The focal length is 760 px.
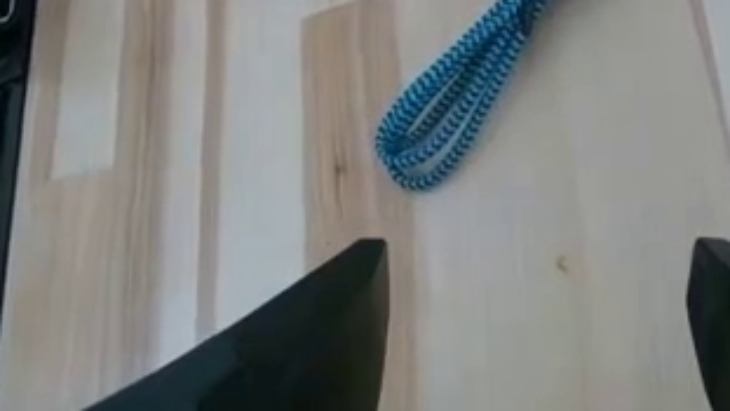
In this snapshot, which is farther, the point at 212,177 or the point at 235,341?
the point at 212,177

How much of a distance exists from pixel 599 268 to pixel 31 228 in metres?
0.228

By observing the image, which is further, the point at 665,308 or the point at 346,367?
the point at 665,308

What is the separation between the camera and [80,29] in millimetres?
332

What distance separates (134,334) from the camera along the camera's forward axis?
280 millimetres

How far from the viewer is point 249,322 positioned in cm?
8.3

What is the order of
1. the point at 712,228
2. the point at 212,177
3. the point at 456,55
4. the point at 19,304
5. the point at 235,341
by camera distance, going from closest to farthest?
the point at 235,341 < the point at 712,228 < the point at 456,55 < the point at 212,177 < the point at 19,304

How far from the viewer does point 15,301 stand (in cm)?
31.5

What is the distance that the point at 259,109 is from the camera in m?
0.272

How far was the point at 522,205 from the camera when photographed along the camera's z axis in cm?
21.4

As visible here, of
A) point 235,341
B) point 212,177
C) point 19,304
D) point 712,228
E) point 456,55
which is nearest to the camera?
point 235,341

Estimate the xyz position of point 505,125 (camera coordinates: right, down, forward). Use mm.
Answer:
(42, -24, 221)

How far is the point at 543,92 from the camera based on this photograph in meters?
0.217

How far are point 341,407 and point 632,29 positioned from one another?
0.529 feet

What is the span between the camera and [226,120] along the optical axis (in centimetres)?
27.9

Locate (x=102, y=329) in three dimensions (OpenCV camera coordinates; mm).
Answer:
(-92, 44, 288)

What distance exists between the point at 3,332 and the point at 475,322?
0.647 feet

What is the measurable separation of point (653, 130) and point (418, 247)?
0.251ft

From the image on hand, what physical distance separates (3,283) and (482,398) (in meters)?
0.207

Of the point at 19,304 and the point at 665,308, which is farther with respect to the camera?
the point at 19,304

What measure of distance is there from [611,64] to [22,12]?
26.5 cm

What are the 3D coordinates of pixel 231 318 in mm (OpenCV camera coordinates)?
(-42, 36, 259)

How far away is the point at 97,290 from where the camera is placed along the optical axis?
29.4 centimetres
